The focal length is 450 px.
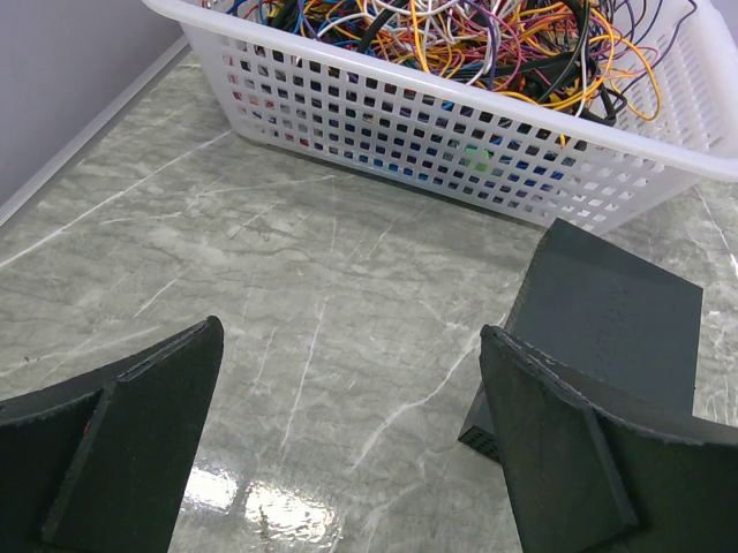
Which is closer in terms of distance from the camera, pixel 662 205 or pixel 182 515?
pixel 182 515

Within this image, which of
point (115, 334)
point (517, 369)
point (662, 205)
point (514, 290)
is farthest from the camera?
point (662, 205)

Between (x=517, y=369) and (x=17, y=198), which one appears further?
(x=17, y=198)

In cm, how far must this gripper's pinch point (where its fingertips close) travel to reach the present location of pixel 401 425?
9.9

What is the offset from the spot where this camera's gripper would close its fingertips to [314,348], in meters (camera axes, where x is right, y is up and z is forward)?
(-0.023, -0.020, 0.095)

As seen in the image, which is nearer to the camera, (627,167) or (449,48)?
(627,167)

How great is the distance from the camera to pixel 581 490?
7.9 cm

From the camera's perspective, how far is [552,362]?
0.108 m

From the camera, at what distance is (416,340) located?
0.256 metres

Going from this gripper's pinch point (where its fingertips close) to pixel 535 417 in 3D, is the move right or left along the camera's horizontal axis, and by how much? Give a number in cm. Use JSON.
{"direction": "right", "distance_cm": 4.3}

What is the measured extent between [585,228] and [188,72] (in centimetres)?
32.7

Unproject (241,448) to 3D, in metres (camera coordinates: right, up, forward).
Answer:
(-0.059, -0.079, 0.210)

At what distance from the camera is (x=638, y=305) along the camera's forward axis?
0.862 ft

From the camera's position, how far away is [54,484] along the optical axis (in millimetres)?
70

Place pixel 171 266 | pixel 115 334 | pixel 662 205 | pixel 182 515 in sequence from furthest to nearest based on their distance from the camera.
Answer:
pixel 662 205
pixel 171 266
pixel 115 334
pixel 182 515

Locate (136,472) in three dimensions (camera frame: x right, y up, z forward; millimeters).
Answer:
(-49, -41, 95)

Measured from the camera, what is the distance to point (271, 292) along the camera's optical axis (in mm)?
260

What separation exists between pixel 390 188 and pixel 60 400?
0.266 meters

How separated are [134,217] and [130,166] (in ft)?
0.151

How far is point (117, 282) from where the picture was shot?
0.249 m

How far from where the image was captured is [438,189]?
30.9 centimetres

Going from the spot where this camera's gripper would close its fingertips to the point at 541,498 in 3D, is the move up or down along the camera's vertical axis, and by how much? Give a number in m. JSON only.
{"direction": "down", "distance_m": 0.029}

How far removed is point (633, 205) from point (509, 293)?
8.9 cm

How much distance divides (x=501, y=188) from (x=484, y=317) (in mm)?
85

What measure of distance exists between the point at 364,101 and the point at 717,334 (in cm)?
27.0

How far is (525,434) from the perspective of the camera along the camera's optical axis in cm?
10.6

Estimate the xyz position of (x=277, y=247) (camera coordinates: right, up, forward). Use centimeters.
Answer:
(-5.5, 2.0, 27.9)
